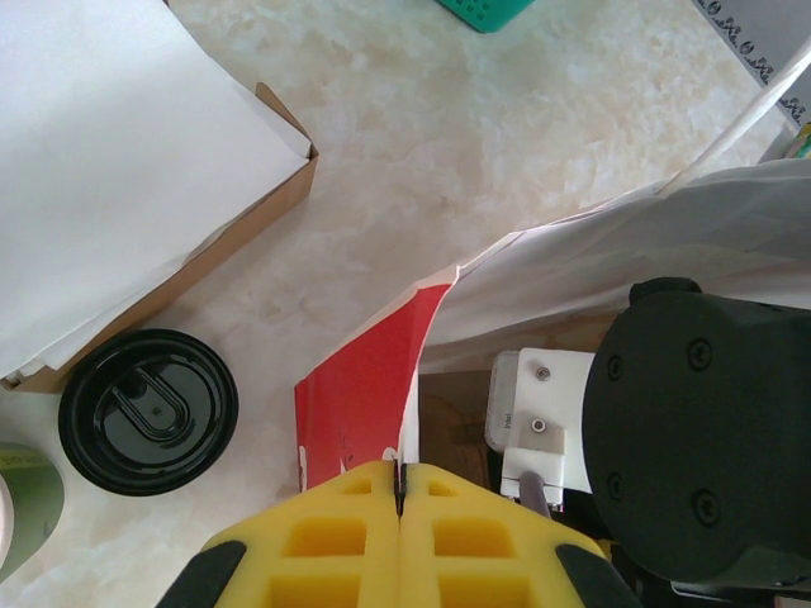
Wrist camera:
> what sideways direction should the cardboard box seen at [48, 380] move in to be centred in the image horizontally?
right
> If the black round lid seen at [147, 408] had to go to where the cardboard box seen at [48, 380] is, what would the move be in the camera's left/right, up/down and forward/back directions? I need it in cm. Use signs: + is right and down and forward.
(-4.1, -1.9, -2.2)
